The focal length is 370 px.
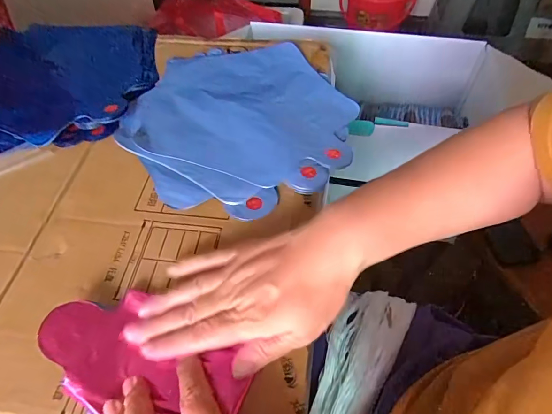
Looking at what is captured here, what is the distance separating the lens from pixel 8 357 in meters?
0.269

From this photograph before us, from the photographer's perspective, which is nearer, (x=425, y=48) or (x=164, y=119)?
(x=164, y=119)

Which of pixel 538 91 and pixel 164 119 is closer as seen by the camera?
pixel 164 119

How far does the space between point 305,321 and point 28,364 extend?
0.667ft

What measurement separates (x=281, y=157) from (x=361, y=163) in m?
0.254

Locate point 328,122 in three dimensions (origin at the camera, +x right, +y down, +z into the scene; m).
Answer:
(0.057, -0.092, 0.398)

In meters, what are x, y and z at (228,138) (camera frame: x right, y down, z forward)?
(-0.050, -0.073, 0.389)

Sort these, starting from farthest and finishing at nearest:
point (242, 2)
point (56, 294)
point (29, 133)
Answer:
point (242, 2) → point (29, 133) → point (56, 294)

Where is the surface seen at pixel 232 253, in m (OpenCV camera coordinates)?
(-0.034, 0.036, 0.288)

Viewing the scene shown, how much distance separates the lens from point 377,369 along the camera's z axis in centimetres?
44.0

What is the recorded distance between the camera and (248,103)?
0.420m

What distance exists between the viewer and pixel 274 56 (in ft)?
1.569

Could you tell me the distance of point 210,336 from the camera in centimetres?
25.1

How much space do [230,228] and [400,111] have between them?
1.856 ft

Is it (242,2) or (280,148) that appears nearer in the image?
(280,148)

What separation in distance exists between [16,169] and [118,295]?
0.663ft

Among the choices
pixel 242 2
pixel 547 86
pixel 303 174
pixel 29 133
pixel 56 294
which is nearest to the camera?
pixel 56 294

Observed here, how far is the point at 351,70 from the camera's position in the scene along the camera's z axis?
28.38 inches

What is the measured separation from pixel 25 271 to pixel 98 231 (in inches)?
2.53

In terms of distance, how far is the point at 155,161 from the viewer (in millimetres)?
372

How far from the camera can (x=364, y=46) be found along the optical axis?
0.688 meters

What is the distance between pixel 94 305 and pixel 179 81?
288 millimetres

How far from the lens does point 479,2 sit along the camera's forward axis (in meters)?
1.708
